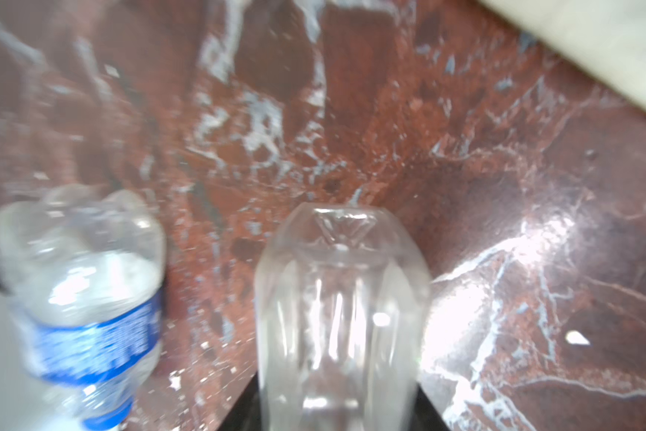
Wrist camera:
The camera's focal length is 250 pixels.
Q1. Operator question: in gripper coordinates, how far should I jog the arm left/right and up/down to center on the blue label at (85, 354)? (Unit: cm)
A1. To center the blue label at (85, 354) on the tool axis, the gripper moves 11.8 cm left and 2.0 cm down.

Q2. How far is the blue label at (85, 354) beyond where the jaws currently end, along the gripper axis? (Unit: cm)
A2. About 2.2 cm.

